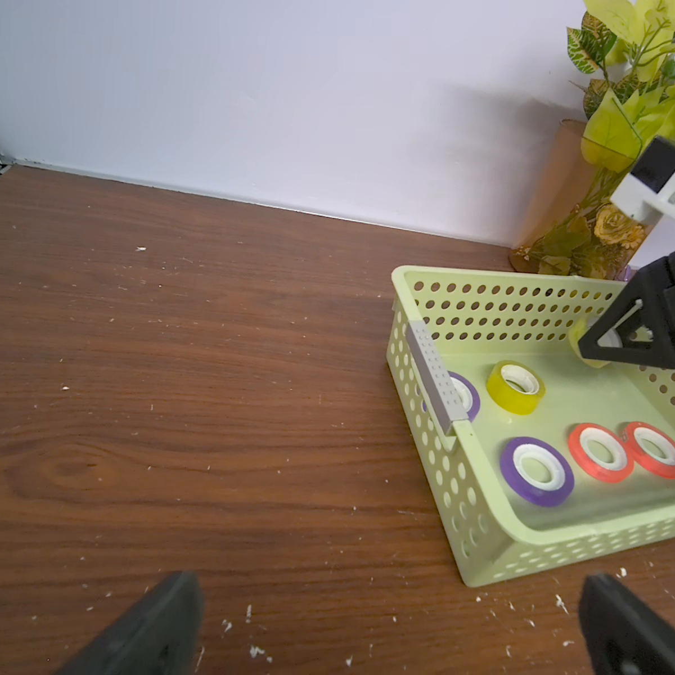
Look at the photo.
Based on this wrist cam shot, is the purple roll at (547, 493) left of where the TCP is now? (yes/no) No
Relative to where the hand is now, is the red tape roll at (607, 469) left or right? right
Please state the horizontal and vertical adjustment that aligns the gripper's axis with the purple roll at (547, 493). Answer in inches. right 4.5 / down 4.6
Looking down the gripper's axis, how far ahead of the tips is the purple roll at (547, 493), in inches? 5.8
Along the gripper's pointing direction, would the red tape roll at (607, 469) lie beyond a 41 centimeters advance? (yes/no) No
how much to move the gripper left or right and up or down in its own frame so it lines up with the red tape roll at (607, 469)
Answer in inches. right 6.8 / down 4.7
